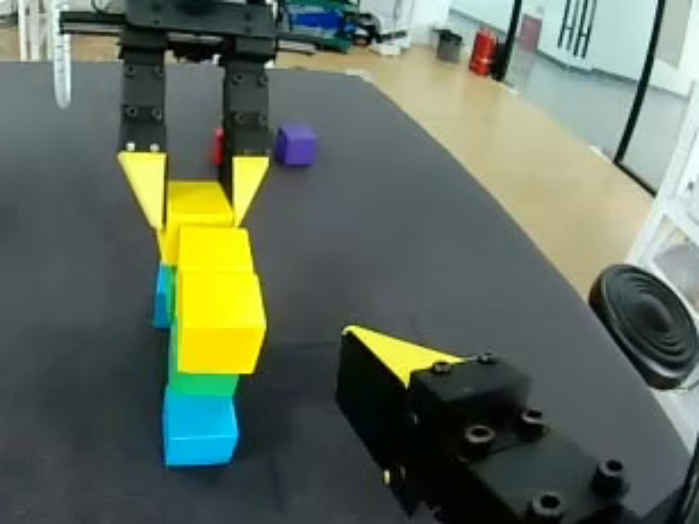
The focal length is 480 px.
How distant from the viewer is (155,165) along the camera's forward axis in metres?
0.204

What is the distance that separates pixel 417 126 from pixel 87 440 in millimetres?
550

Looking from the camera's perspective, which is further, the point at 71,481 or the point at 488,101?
the point at 488,101

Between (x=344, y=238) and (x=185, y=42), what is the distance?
0.697 feet

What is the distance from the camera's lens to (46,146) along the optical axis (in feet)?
1.235

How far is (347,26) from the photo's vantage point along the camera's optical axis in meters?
4.058

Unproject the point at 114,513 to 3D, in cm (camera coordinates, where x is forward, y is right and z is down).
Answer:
(17.4, -8.9, 11.7)

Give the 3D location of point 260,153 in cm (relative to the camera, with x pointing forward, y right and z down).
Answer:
(23.3, -4.4, -5.4)

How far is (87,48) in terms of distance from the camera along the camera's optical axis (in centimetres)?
287.1

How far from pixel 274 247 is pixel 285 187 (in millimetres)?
91

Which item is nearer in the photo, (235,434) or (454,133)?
(235,434)

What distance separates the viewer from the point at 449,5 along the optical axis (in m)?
4.750

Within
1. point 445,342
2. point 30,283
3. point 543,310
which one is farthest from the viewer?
point 543,310

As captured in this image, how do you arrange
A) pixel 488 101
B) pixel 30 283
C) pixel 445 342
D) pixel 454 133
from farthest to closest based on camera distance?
pixel 488 101, pixel 454 133, pixel 445 342, pixel 30 283

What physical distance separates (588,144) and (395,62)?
6.038 ft

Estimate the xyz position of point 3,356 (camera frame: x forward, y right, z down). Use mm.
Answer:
(209, -178, 61)

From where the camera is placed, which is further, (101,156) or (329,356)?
(101,156)

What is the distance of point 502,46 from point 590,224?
104.01 inches

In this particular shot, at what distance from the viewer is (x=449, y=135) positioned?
2814mm

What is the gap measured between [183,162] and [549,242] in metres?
2.006

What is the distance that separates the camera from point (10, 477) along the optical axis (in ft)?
0.537

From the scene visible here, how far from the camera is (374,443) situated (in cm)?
9.8

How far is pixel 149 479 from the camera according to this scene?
0.193 m
